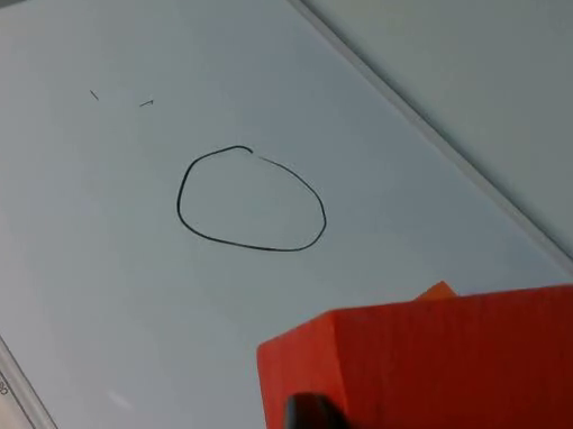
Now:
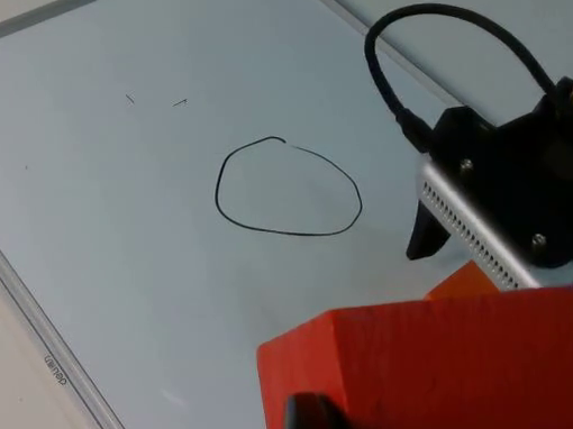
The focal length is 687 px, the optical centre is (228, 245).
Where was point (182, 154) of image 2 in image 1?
[145, 157]
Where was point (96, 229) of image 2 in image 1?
[49, 230]
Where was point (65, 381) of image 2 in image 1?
[6, 391]
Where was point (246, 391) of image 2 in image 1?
[198, 410]
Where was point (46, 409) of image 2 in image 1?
out of view
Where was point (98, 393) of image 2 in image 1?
[41, 406]
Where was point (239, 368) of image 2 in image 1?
[192, 386]
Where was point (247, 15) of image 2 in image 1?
[221, 17]
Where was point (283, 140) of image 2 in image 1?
[250, 150]
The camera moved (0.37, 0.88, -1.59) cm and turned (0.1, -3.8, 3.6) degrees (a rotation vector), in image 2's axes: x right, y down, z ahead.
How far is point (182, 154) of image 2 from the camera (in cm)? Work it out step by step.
Same point in image 1: (145, 157)
Lens distortion: small
Without the rotation = (145, 157) rotated by (-0.1, 3.8, -3.6) degrees = (186, 163)
Parallax in y = 163 - 154 = 9 px, too small to triangulate
Depth by eye ~ 51.8 cm
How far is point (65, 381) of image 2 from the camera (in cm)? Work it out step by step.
Same point in image 1: (6, 391)
Lens distortion: small
Without the rotation = (6, 391) rotated by (-0.1, 3.8, -3.6) degrees = (65, 402)
Parallax in y = 402 - 381 = 21 px
Pixels from centre = 402 - 245 = 157 px
Depth = (focal length * move down - pixels from centre * move ahead) / parallax = (687 * 0.88 - 157 * (-1.59)) / 21 = (604.56 - (-249.63)) / 21 = 854.19 / 21 = 40.7 cm
